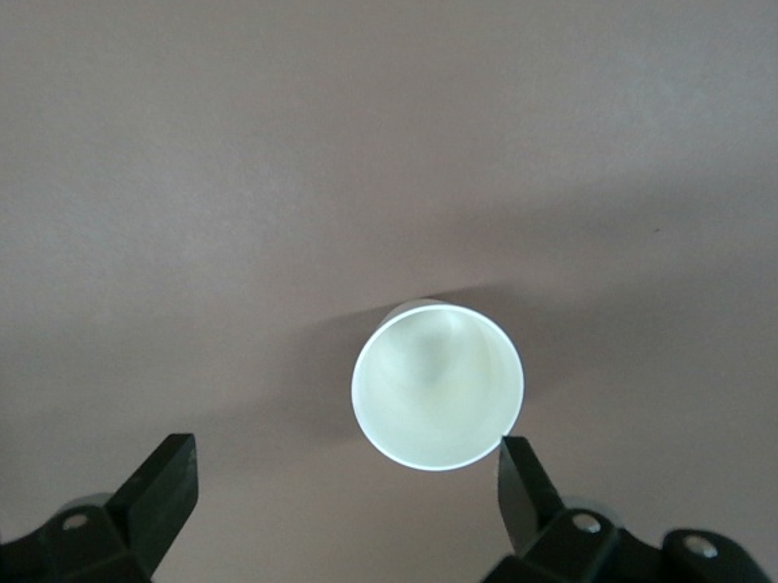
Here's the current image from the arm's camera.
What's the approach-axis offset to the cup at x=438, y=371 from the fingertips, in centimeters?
14.8 cm
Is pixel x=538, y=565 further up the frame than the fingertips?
no
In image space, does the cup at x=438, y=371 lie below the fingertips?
no
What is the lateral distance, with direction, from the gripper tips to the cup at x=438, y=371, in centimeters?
4.6 cm to the right
